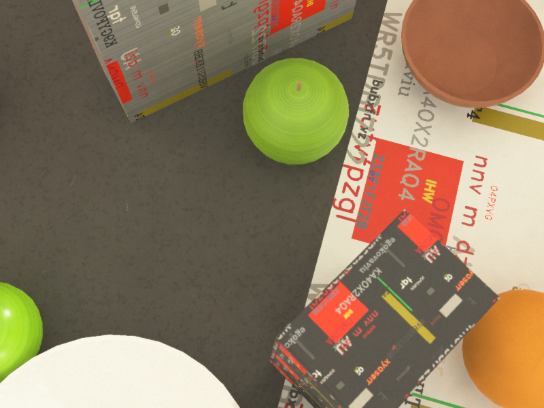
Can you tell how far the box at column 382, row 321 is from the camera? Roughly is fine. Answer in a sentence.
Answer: The camera is separated from the box at column 382, row 321 by 32 centimeters.
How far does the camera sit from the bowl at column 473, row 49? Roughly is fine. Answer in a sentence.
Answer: Relative to the camera, the bowl at column 473, row 49 sits at a depth of 54 centimeters.
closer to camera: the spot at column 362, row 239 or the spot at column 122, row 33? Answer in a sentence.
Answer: Between the spot at column 122, row 33 and the spot at column 362, row 239, the nearer to the camera turns out to be the spot at column 122, row 33.
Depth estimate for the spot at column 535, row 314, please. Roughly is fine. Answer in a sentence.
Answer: The camera sees the spot at column 535, row 314 at a depth of 41 centimeters.
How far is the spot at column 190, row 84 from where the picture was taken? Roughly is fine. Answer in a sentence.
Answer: The camera's distance to the spot at column 190, row 84 comes out to 51 centimeters.
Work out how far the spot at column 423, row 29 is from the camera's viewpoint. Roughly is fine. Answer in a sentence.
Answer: Looking through the camera, the spot at column 423, row 29 is about 53 centimeters away.
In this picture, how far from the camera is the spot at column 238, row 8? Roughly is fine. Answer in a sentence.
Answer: The spot at column 238, row 8 appears at a camera distance of 45 centimeters.
